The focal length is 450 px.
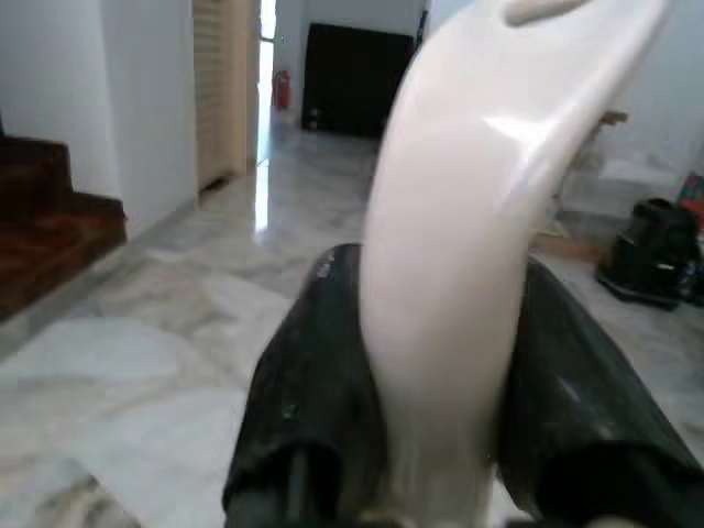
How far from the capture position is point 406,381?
0.060 metres

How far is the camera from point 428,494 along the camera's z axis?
6.7cm

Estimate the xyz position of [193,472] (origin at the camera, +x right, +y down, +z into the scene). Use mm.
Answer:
(-330, 443, 906)

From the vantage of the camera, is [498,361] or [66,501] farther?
[66,501]

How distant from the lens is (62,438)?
0.938 meters

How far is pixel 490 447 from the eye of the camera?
0.208ft

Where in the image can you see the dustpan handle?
(462, 275)

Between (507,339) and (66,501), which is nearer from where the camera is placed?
(507,339)

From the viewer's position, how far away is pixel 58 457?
904 mm

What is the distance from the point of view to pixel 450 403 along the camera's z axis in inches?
2.35

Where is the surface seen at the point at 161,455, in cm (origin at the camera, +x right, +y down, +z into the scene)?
(-40.6, 42.0, 92.9)

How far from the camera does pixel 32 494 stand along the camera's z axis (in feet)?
2.771

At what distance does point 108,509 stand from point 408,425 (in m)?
1.015

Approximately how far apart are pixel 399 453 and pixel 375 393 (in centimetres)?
1.0

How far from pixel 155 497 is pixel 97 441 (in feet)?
0.639

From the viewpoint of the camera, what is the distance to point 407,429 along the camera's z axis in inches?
2.44
